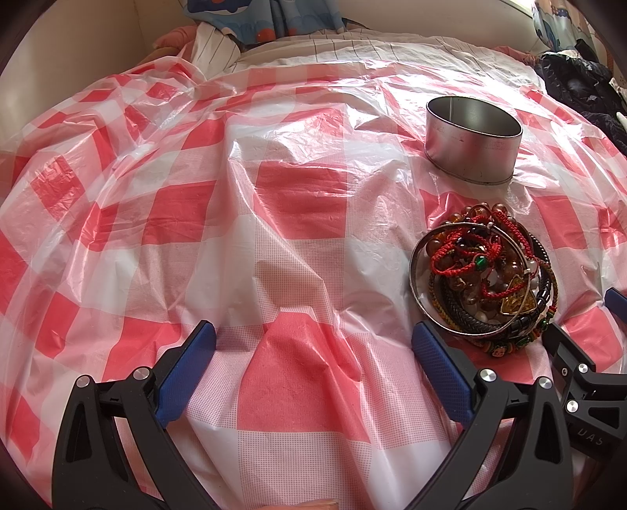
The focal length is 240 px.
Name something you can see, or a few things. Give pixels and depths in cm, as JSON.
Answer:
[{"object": "empty oval metal tin", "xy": [472, 142], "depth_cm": 14.4}, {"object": "red-and-white checked plastic sheet", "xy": [274, 219], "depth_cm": 13.2}]

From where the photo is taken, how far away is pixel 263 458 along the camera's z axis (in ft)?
0.217

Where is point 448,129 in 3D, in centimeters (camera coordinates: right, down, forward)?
(11.0, -10.2, 15.3)

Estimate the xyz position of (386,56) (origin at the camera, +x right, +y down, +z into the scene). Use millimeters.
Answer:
(197, -522, 450)

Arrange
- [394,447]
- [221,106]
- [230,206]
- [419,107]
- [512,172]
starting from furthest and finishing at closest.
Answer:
[221,106]
[419,107]
[512,172]
[230,206]
[394,447]

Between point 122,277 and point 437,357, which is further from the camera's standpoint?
point 122,277

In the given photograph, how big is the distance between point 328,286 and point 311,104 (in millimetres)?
219

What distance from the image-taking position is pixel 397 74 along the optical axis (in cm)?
33.2

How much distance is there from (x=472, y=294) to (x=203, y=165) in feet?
0.706

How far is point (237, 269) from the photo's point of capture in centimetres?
11.4

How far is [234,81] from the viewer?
0.364 meters

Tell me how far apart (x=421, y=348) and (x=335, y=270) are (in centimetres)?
5.7

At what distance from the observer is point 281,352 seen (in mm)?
93

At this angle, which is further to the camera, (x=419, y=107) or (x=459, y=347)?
(x=419, y=107)

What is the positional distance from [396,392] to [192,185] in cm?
19.0

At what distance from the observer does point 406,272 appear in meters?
0.120

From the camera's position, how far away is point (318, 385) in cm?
8.4

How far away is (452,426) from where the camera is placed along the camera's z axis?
0.225ft
